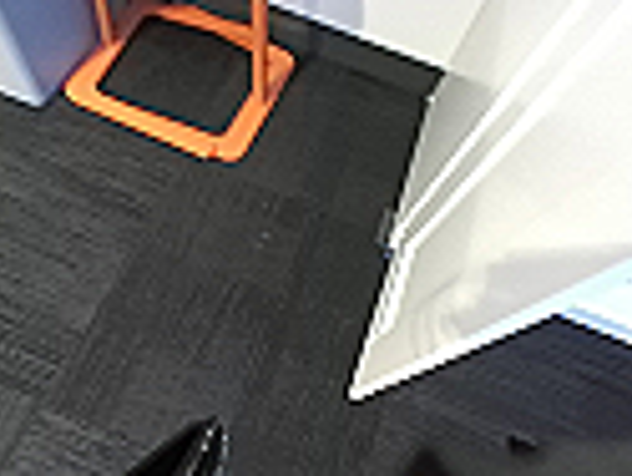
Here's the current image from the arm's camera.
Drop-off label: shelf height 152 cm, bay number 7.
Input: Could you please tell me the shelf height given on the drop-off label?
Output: 152 cm
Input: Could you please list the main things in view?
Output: Dark carpet, orange frame, white panelled object, shiny black tip
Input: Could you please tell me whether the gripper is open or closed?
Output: I can't tell, because only a dark, shiny tip shows at the bottom edge and it isn't clear that it's the gripper.
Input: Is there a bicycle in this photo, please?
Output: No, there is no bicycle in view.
Input: Please report how much more distance separates the camera from pixel column 285, row 113 than from the dark carpet seen at column 118, row 286. No need to be exact.
Output: 270 mm
